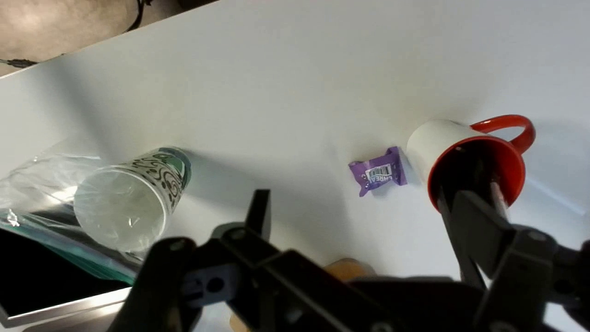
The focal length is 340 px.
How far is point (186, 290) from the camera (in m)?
0.10
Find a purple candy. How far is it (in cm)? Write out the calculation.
Location: (380, 171)
Edges: (354, 178), (401, 164)
Apparent size = √((401 − 354)² + (178 − 164)²) = 49 px
Actual size ≈ 5.9 cm
Distance from the camera = focal length × actual size / apparent size = 340 × 5.9 / 49 = 40.9 cm
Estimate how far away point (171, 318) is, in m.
0.08
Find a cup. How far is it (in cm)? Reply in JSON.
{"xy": [127, 195], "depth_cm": 33.6}
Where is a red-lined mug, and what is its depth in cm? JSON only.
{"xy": [441, 134], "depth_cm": 34.8}
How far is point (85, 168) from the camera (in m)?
0.30
